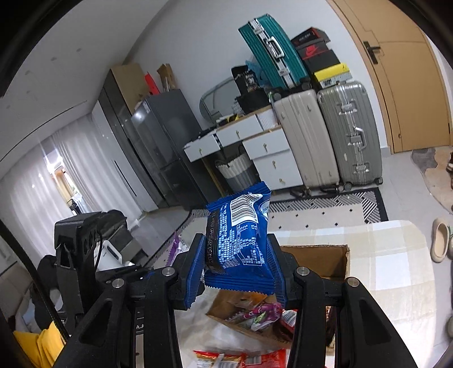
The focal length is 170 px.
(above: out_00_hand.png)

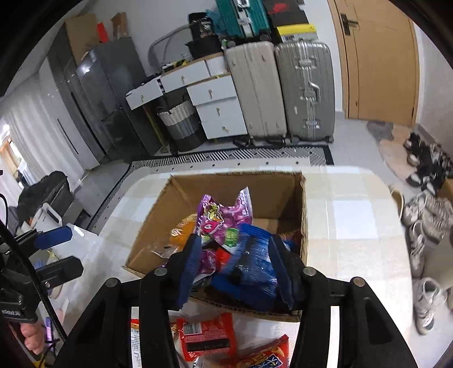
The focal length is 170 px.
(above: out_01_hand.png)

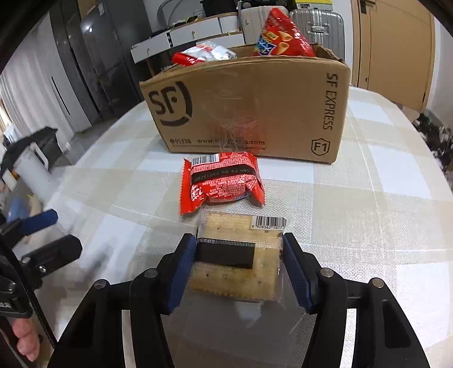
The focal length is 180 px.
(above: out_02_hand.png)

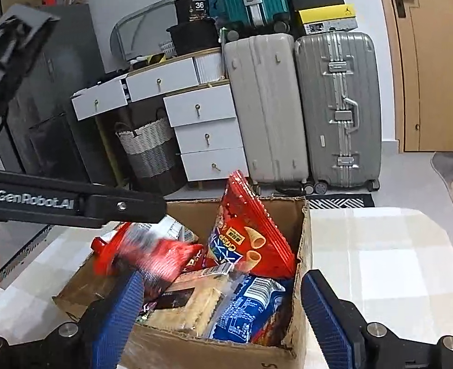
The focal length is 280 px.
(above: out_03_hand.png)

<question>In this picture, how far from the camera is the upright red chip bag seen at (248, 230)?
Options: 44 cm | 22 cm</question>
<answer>22 cm</answer>
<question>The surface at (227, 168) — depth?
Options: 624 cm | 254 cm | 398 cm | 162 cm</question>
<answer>162 cm</answer>
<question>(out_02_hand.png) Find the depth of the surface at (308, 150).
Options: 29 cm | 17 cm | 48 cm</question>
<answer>17 cm</answer>
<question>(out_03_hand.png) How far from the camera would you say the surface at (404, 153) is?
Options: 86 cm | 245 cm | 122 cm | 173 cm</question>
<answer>173 cm</answer>
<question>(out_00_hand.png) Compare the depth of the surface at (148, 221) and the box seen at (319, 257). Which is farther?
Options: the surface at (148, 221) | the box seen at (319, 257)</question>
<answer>the surface at (148, 221)</answer>
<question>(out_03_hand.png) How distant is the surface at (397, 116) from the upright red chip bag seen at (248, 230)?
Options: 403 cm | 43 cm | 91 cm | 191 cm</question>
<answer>191 cm</answer>
